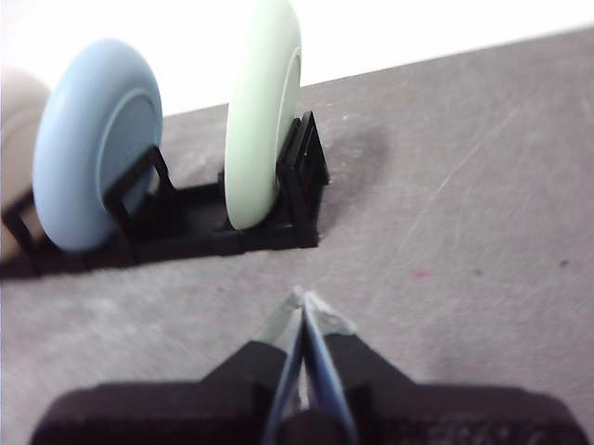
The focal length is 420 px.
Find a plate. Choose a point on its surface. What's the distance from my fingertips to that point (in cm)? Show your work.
Where the fingertips would meet: pixel (304, 301), depth ≈ 13.4 cm
Plate: pixel (102, 120), depth ≈ 33.3 cm
Forward = object depth - fingertip depth = 33.3 - 13.4 = 19.9 cm
Right of the fingertips ≈ -16.0 cm
Down from the fingertips ≈ -10.6 cm
Total distance = sqrt(forward^2 + right^2 + down^2) = sqrt(19.9^2 + (-16.0)^2 + (-10.6)^2) = 27.6 cm
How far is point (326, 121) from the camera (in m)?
0.588
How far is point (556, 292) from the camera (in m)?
0.258
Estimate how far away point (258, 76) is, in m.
0.275
